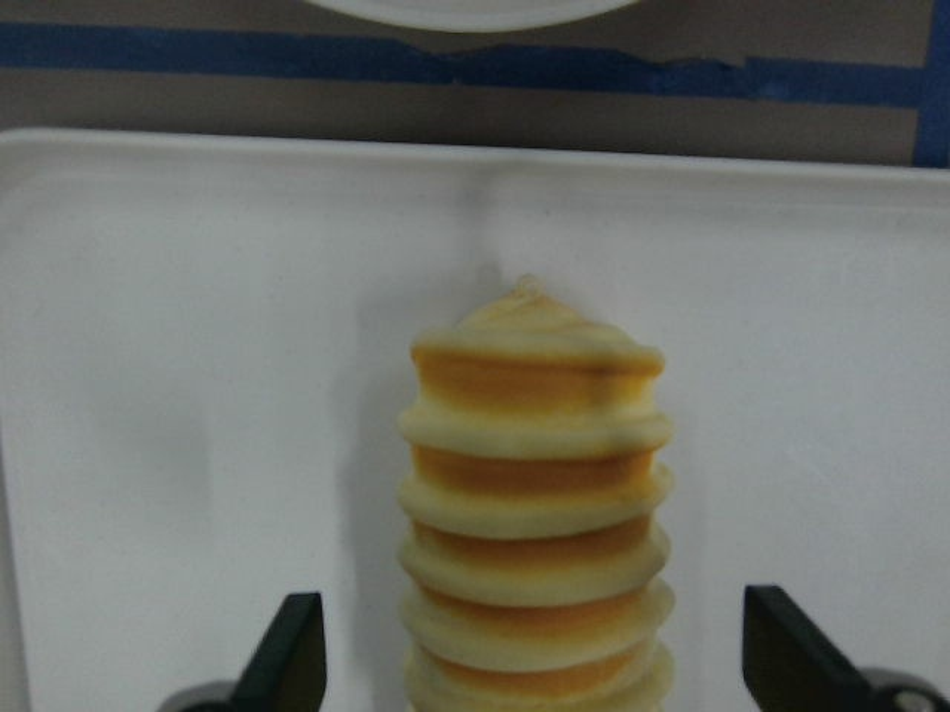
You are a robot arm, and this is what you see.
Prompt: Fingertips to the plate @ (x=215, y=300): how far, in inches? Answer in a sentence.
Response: The plate @ (x=215, y=300) lies roughly 4.2 inches from the fingertips.

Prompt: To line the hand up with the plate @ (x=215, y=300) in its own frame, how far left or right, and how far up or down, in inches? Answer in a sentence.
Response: The in-plane displacement from the gripper axis to the plate @ (x=215, y=300) amounts to 3.1 inches left and 2.7 inches up.

